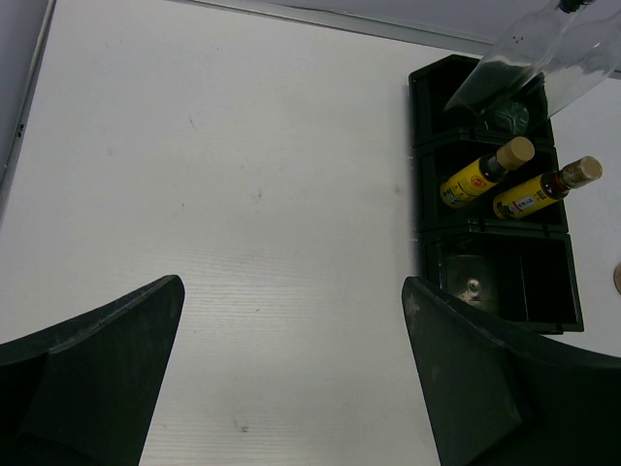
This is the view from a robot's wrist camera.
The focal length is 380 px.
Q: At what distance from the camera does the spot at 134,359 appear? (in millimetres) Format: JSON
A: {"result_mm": 108}
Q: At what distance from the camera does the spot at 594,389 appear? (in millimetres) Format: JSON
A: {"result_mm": 50}
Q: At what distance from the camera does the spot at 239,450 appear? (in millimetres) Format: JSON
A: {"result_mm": 408}
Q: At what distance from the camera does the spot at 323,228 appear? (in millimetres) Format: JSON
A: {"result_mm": 492}
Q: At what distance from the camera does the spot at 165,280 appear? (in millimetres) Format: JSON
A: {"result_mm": 137}
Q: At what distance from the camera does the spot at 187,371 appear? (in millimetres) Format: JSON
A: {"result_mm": 419}
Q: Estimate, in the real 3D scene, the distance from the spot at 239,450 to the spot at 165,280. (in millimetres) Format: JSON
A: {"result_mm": 346}
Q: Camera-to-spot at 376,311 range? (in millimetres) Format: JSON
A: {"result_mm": 477}
